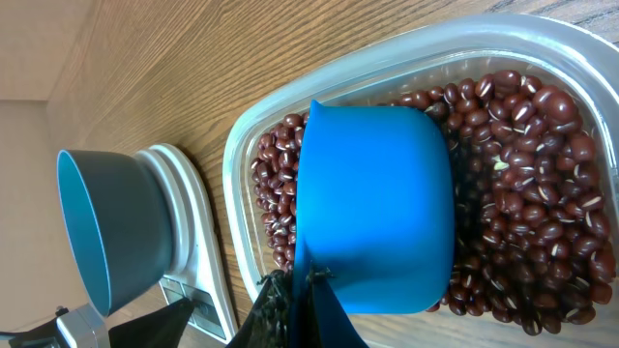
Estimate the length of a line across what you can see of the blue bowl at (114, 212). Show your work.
Physical span: about 13.7 cm
Edge pixels: (100, 152), (136, 296)
Apparent span = sqrt((136 - 100)^2 + (296 - 152)^2) = 148 px
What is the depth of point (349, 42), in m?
0.184
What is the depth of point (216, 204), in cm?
31.8
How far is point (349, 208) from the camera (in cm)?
8.8
